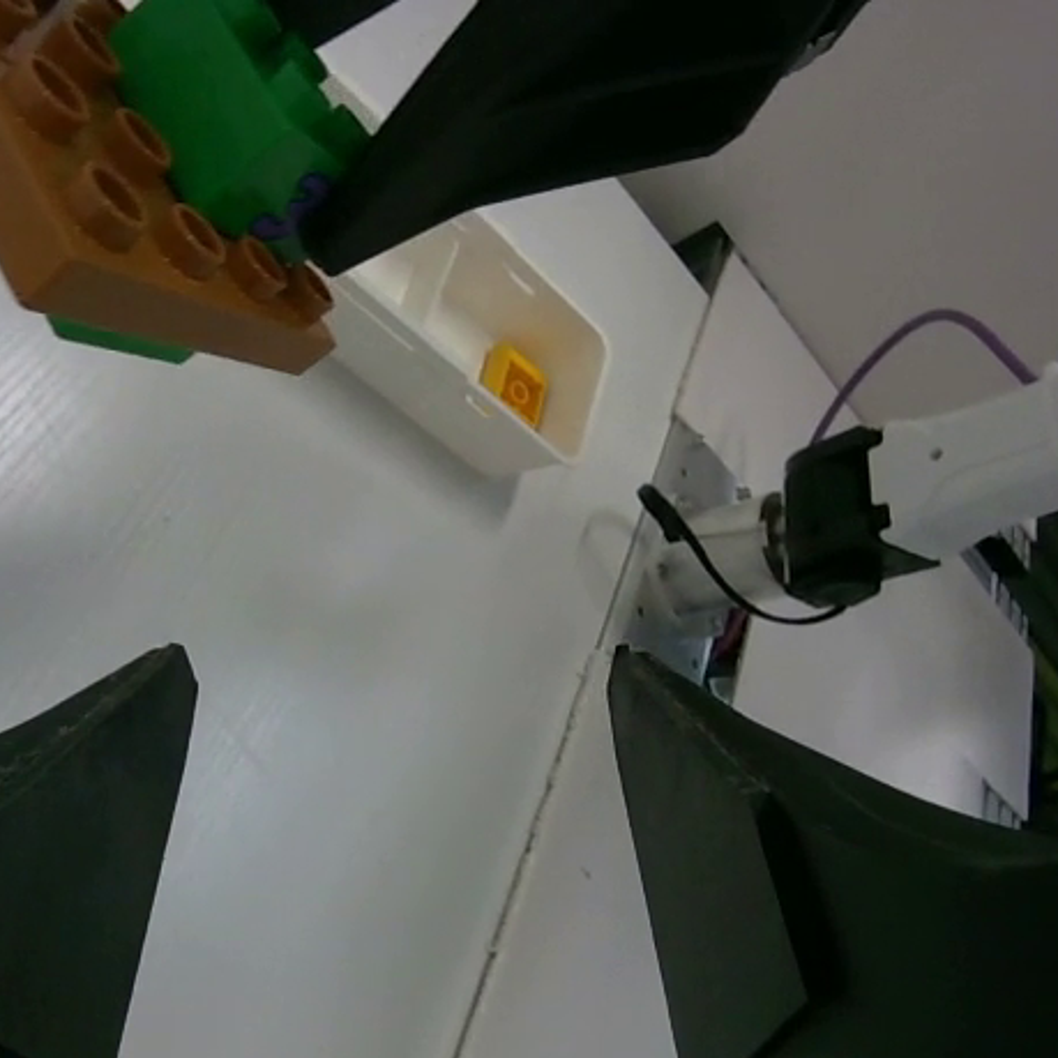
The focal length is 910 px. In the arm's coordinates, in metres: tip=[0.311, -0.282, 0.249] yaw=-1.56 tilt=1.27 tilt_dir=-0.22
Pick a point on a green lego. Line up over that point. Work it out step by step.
Green lego: pixel (215, 74)
Going straight down, the gripper lands at: (31, 772)
Error right in the image ≈ -0.049 m (as if seen from straight overhead; perspective puts the point's pixel right of the landing spot)
Error up in the image ≈ 0.074 m
Image right, in the arm's axes = (cos(yaw), sin(yaw)) = (cos(-1.56), sin(-1.56)) = (0.011, -1.000)
Image up, in the arm's axes = (-sin(yaw), cos(yaw)) = (1.000, 0.011)
Move = error right * image right + error up * image up = -0.049 * (0.011, -1.000) + 0.074 * (1.000, 0.011) = (0.073, 0.050) m
New position = tip + move = (0.311, -0.282) + (0.073, 0.050) = (0.384, -0.232) m
Distance to move = sqrt(0.073^2 + 0.050^2) = 0.088 m
Lined up before the move (within 0.02 m)? 0.088 >= 0.02, so no
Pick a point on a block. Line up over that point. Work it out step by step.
Block: pixel (56, 167)
Going straight down, the gripper lands at: (31, 772)
Error right in the image ≈ -0.067 m (as if seen from straight overhead; perspective puts the point's pixel right of the landing spot)
Error up in the image ≈ 0.047 m
Image right, in the arm's axes = (cos(yaw), sin(yaw)) = (cos(-1.56), sin(-1.56)) = (0.011, -1.000)
Image up, in the arm's axes = (-sin(yaw), cos(yaw)) = (1.000, 0.011)
Move = error right * image right + error up * image up = -0.067 * (0.011, -1.000) + 0.047 * (1.000, 0.011) = (0.046, 0.068) m
New position = tip + move = (0.311, -0.282) + (0.046, 0.068) = (0.357, -0.214) m
Distance to move = sqrt(0.046^2 + 0.068^2) = 0.082 m
Lined up before the move (within 0.02 m)? 0.082 >= 0.02, so no
